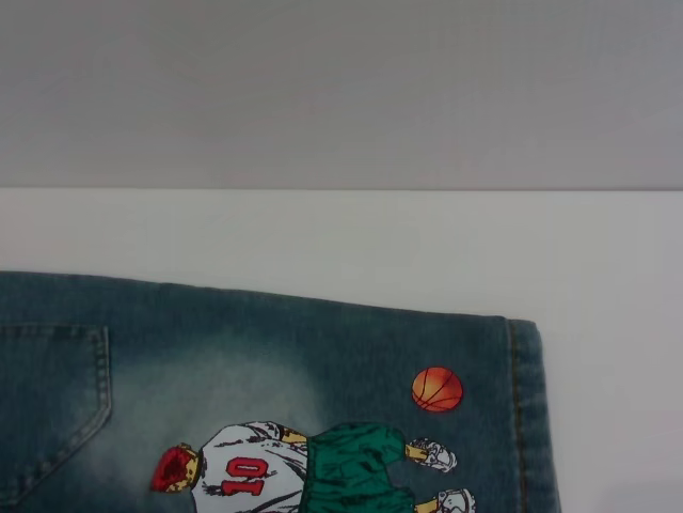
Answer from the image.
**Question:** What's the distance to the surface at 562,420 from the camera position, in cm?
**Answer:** 34.1

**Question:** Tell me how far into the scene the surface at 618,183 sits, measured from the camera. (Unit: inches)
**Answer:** 17.5

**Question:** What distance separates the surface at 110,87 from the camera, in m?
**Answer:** 0.430

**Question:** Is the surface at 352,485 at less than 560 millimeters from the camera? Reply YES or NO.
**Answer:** YES

